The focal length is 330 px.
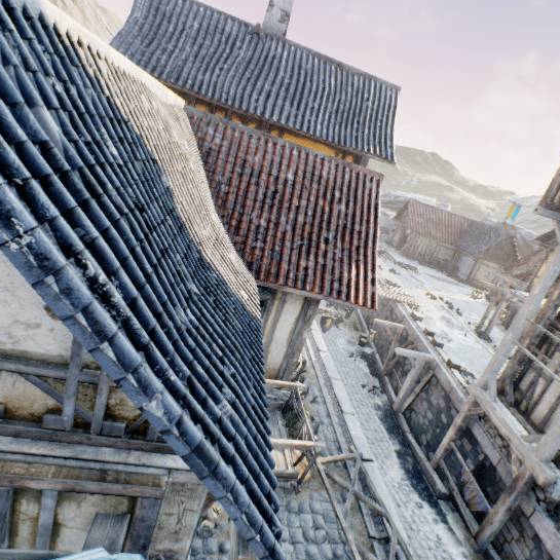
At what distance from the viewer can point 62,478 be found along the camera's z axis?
2496 millimetres

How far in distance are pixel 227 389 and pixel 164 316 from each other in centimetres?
86

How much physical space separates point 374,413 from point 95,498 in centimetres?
1432

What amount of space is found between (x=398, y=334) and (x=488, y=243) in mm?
21308

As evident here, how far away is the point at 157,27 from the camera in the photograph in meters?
10.5

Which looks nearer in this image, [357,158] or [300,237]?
[300,237]

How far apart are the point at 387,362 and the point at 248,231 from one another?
1287 centimetres

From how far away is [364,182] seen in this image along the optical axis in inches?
348

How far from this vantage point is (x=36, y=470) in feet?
8.19

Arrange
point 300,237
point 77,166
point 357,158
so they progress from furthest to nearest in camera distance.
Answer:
1. point 357,158
2. point 300,237
3. point 77,166

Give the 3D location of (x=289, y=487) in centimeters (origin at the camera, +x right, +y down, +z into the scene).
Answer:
(19, 408, 674)

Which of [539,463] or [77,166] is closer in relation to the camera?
[77,166]

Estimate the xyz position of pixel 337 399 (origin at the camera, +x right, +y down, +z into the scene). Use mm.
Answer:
(1667, 3397, 9625)

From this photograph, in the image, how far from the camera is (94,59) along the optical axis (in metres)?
2.91

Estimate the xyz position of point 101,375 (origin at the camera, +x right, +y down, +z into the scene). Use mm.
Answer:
(-1323, 700, 2517)

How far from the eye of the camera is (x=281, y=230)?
7.75 meters

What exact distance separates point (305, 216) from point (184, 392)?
255 inches

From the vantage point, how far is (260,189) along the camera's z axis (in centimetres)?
783

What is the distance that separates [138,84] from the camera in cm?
415

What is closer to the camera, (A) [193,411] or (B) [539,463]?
(A) [193,411]

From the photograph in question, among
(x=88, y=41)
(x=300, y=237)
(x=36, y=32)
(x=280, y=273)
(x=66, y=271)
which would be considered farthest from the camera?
(x=300, y=237)

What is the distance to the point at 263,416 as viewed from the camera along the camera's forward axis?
3.34 m

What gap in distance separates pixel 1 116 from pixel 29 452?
2364 millimetres
